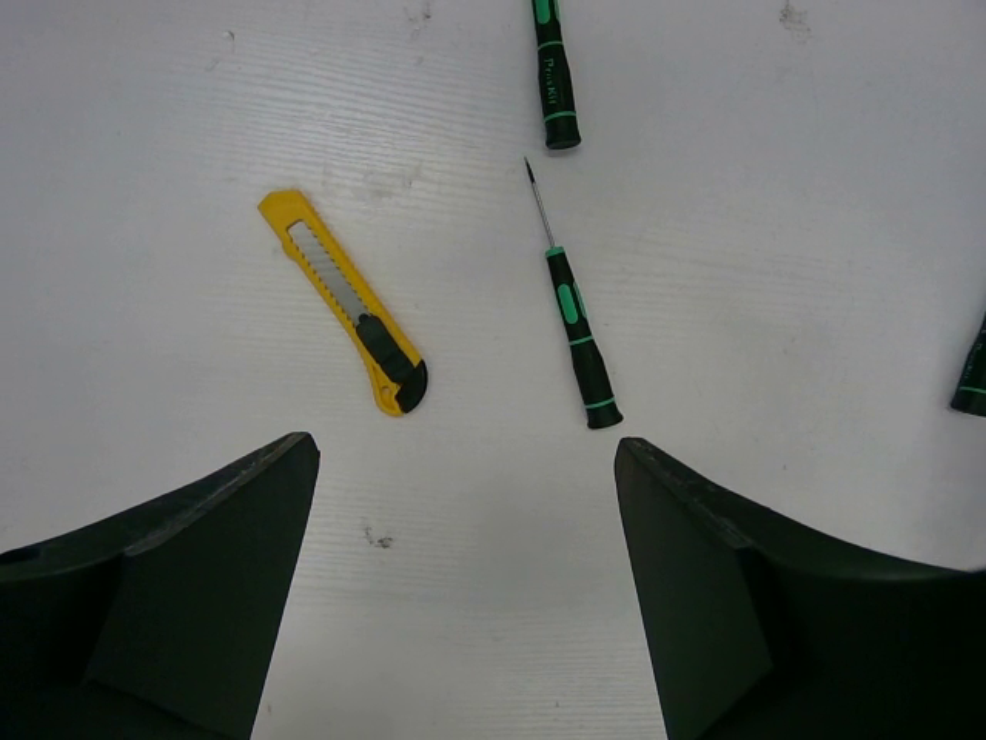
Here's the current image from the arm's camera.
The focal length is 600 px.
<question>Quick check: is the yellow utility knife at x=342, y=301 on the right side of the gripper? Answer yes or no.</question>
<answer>no</answer>
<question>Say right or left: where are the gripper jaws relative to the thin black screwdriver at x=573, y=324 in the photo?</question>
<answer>left</answer>
